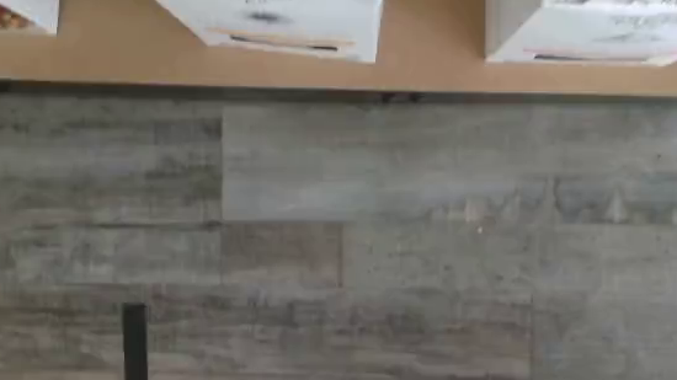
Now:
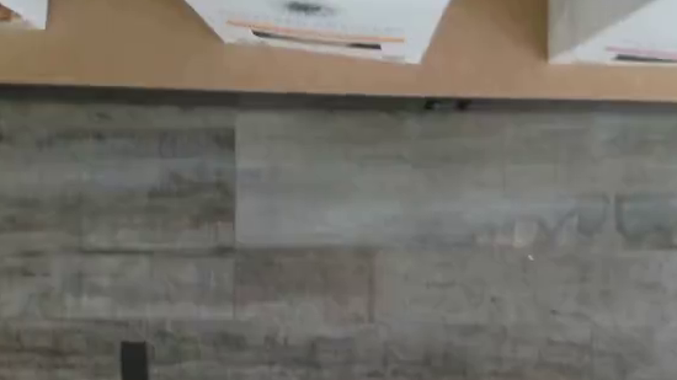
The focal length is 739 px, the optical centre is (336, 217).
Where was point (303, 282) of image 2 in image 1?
[281, 252]
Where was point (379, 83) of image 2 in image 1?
[341, 78]
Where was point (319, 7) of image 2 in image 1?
[276, 18]
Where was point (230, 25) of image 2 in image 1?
[209, 31]
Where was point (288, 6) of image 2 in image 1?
[252, 17]
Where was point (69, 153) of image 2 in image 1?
[77, 140]
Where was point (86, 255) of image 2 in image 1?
[93, 228]
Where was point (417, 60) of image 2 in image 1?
[373, 60]
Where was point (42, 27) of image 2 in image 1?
[53, 33]
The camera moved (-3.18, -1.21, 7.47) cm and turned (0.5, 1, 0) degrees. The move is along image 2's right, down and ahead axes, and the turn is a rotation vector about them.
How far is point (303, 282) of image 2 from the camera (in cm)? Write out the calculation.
In image 1: (281, 252)
Lens distortion: small
Without the rotation = (281, 252) rotated by (-0.5, -1, 0) degrees = (268, 259)
Parallax in x = 268 - 303 = -35 px
Pixels from centre = 268 - 336 = -68 px
Depth = (focal length * move right - pixels from centre * move ahead) / parallax = (739 * (-3.18) - (-68) * 7.47) / (-35) = (-2350.02 - (-507.96)) / (-35) = -1842.06 / (-35) = 52.6 cm
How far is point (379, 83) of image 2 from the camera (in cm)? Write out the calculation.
In image 1: (341, 78)
Lens distortion: small
Without the rotation = (341, 78) rotated by (-0.5, -1, 0) degrees = (328, 85)
Parallax in x = 328 - 379 = -51 px
Pixels from centre = 328 - 336 = -8 px
Depth = (focal length * move right - pixels from centre * move ahead) / parallax = (739 * (-3.18) - (-8) * 7.47) / (-51) = (-2350.02 - (-59.76)) / (-51) = -2290.26 / (-51) = 44.9 cm
